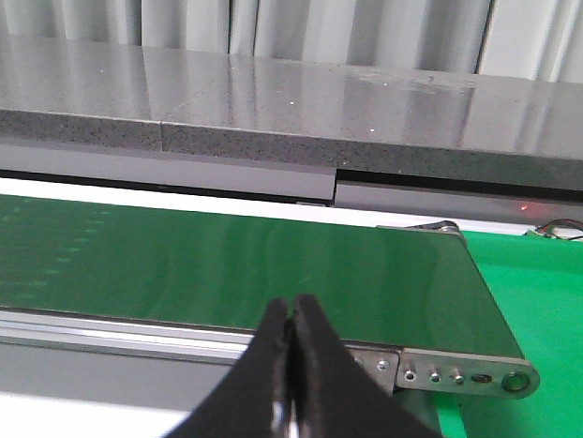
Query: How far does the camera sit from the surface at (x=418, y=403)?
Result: It's about 12.2 in away.
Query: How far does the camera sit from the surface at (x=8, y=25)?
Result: It's about 43.9 in away.
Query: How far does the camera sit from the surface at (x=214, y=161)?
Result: It's about 23.2 in away.
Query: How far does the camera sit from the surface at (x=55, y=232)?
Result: It's about 14.6 in away.
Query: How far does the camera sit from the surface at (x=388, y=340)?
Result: It's about 11.2 in away.
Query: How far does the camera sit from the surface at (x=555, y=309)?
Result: It's about 17.2 in away.
